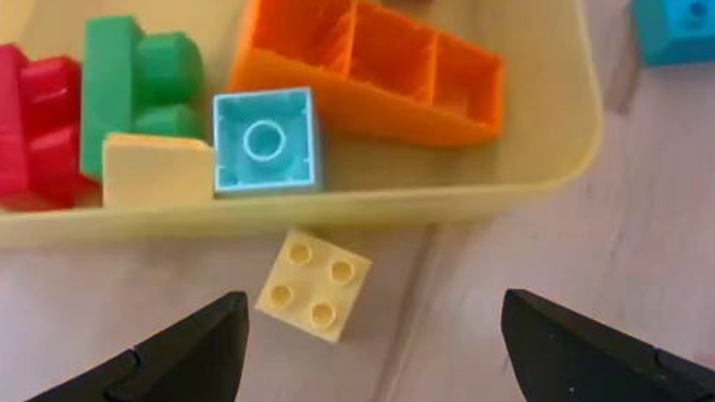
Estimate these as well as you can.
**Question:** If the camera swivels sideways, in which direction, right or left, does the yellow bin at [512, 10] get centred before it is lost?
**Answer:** Right

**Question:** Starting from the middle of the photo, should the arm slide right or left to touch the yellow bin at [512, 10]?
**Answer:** Right

